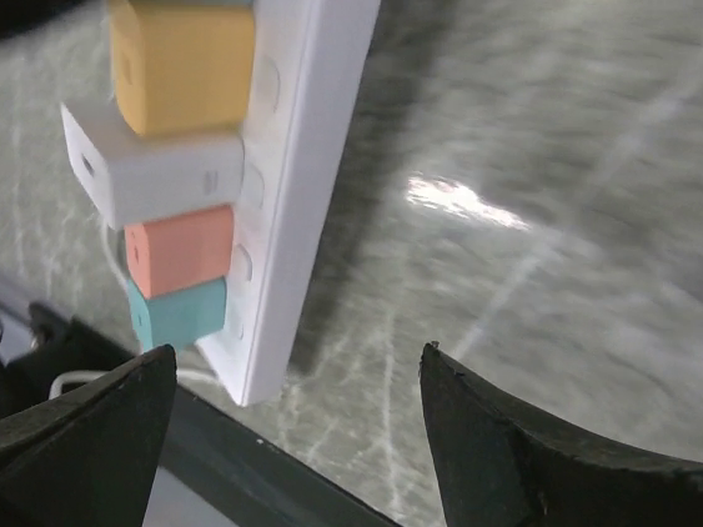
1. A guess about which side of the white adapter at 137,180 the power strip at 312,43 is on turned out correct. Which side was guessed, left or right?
right
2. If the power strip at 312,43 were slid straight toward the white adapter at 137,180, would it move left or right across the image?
left
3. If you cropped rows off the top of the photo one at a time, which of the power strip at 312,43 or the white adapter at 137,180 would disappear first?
the power strip
